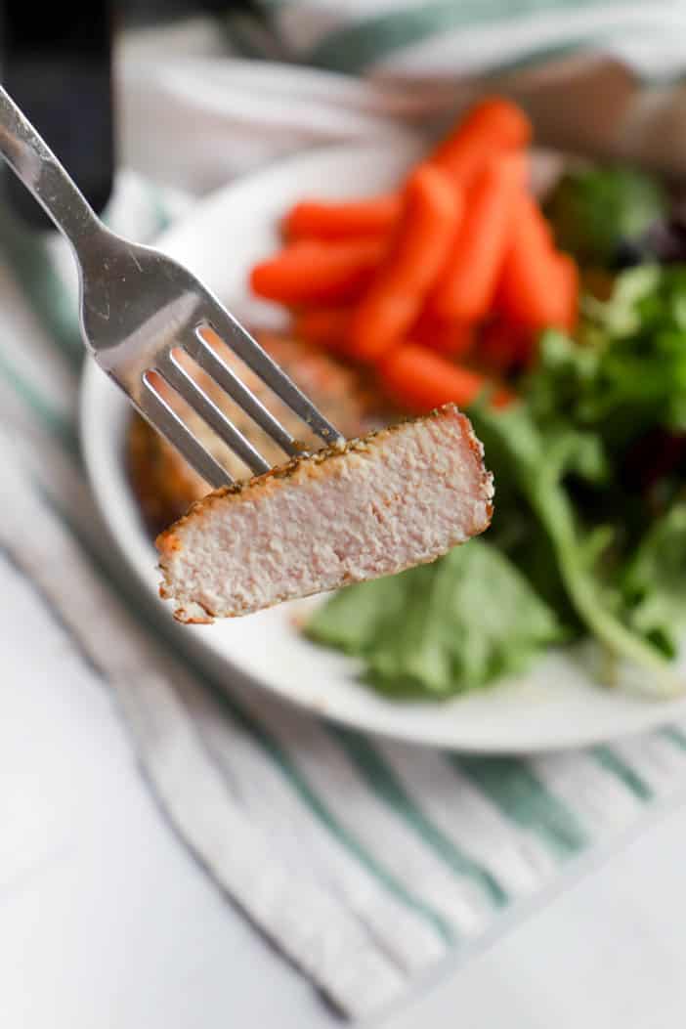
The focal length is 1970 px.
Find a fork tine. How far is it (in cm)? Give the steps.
Pixel: (272, 373)
Endpoints: (213, 305), (337, 443)
Apparent span = √((337 − 213)² + (443 − 305)²) = 186 px
Physical span ≈ 3.0 cm
Depth = focal length × physical span ÷ apparent span = 1970 × 3.0 ÷ 186 = 31.8 cm
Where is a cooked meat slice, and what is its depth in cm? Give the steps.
Pixel: (330, 519)
Endpoints: (160, 586), (482, 463)
Apparent span = √((482 − 160)² + (586 − 463)²) = 345 px
Physical span ≈ 5.5 cm
Depth = focal length × physical span ÷ apparent span = 1970 × 5.5 ÷ 345 = 31.4 cm
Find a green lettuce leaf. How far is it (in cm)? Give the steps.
Pixel: (440, 624)
Endpoints: (309, 635), (553, 613)
Apparent span = √((553 − 309)² + (635 − 613)²) = 245 px
Physical span ≈ 5.5 cm
Depth = focal length × physical span ÷ apparent span = 1970 × 5.5 ÷ 245 = 44.2 cm
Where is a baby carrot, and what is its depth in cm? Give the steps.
Pixel: (408, 264)
Endpoints: (367, 358), (444, 173)
Apparent span = √((444 − 367)² + (358 − 173)²) = 200 px
Physical span ≈ 5.0 cm
Depth = focal length × physical span ÷ apparent span = 1970 × 5.0 ÷ 200 = 49.2 cm
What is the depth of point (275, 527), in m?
0.313
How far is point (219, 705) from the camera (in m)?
0.445
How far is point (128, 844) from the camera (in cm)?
42.0
